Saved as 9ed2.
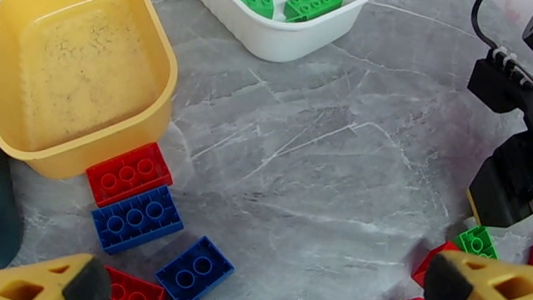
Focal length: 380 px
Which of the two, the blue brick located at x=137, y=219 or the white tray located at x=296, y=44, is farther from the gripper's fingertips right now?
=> the white tray
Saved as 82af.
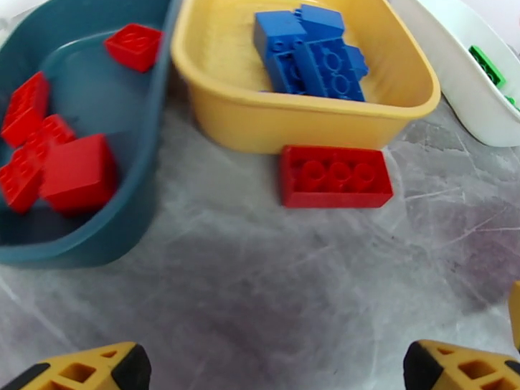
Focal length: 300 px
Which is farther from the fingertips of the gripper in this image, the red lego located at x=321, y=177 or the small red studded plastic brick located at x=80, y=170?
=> the small red studded plastic brick
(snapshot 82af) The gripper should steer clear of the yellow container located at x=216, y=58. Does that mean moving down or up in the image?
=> down
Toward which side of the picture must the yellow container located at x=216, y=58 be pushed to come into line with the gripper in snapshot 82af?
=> right
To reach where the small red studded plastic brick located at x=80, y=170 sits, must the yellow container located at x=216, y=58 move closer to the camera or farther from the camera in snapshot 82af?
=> closer
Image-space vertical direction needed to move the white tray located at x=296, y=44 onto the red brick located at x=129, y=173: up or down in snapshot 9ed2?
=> down
